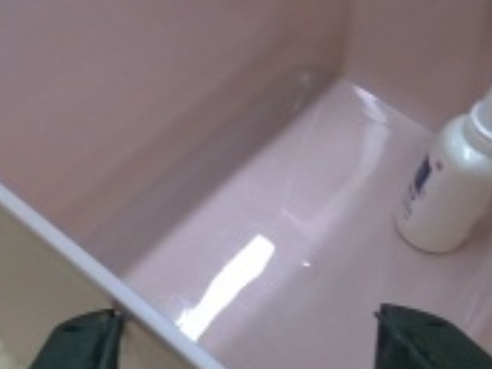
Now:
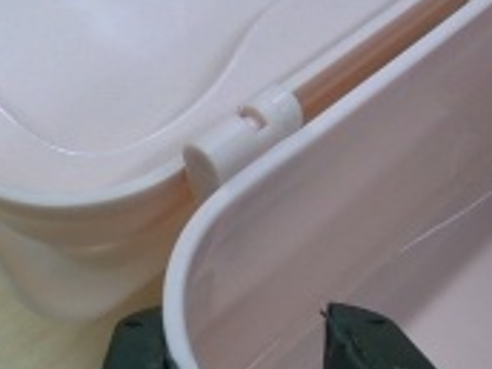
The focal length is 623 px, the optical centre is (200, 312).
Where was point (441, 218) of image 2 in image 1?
[243, 115]
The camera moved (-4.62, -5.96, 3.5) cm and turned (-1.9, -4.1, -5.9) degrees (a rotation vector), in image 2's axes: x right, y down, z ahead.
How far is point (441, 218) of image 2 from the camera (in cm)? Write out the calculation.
Same point in image 1: (243, 115)
Lens distortion: small
Corrected for the turn = (243, 115) rotated by (1.9, 4.1, 5.9) degrees = (310, 98)
Disparity in x = 310 − 441 = -131 px
Pixels from centre = 310 − 200 = 110 px
Depth = (focal length × move right − pixels from centre × move ahead) ÷ disparity = (623 × (-4.62) − 110 × 3.5) ÷ (-131) = (-2878.26 − 385) ÷ (-131) = -3263.26 ÷ (-131) = 24.9 cm
